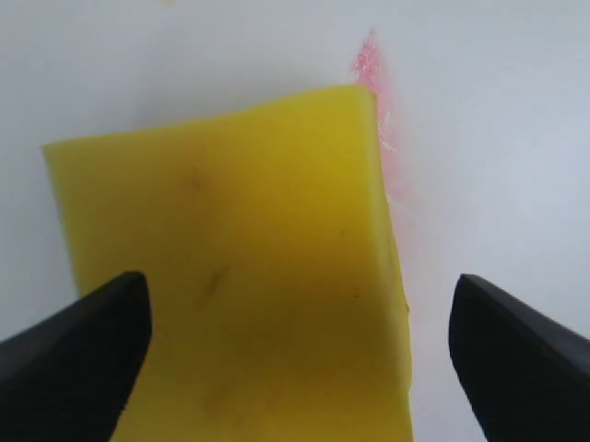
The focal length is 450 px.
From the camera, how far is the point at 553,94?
7.0in.
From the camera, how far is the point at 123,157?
5.0in.
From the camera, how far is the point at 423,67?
7.2in.
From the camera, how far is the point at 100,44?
7.8in.
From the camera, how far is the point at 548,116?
7.0in.
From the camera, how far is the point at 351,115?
4.7in.
